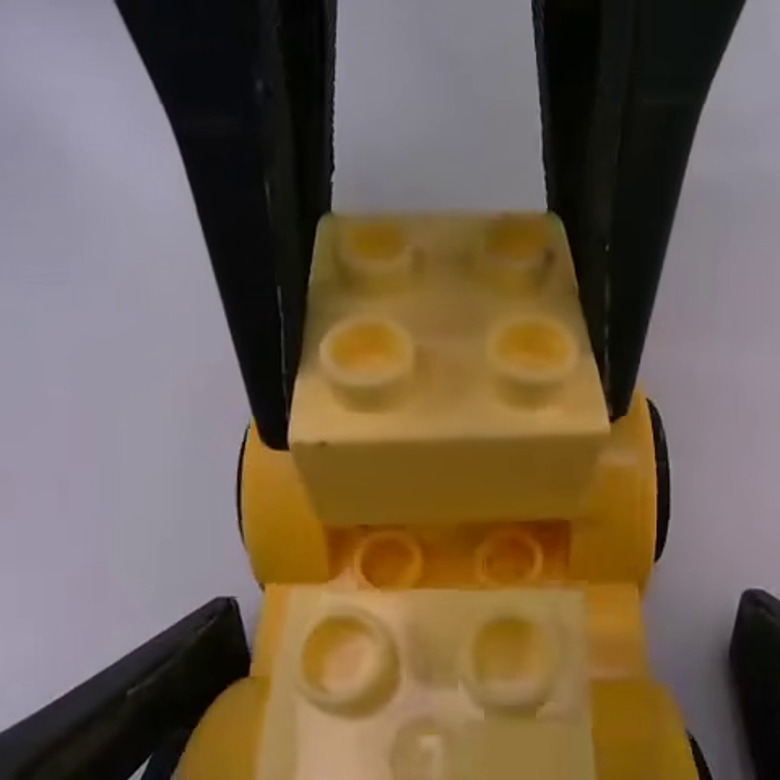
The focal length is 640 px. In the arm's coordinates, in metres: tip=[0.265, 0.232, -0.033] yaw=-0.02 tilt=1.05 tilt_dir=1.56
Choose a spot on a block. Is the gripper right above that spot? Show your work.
Block: at (449, 405)
Spot straight below the gripper: (490, 631)
Offset right in the image ≈ -0.003 m
Offset up in the image ≈ 0.011 m
Image right, in the arm's axes = (cos(yaw), sin(yaw)) = (cos(-0.02), sin(-0.02)) = (1.000, -0.020)
Image up, in the arm's axes = (-sin(yaw), cos(yaw)) = (0.020, 1.000)
Move = offset right × image right + offset up × image up = -0.003 × (1.000, -0.020) + 0.011 × (0.020, 1.000) = (-0.003, 0.011) m
Goal = tip + move = (0.265, 0.232) + (-0.003, 0.011) = (0.262, 0.243) m
Length of the move = √((-0.003)² + 0.011²) = 0.011 m
Lined up (within 0.02 m)? 0.011 < 0.02, so yes
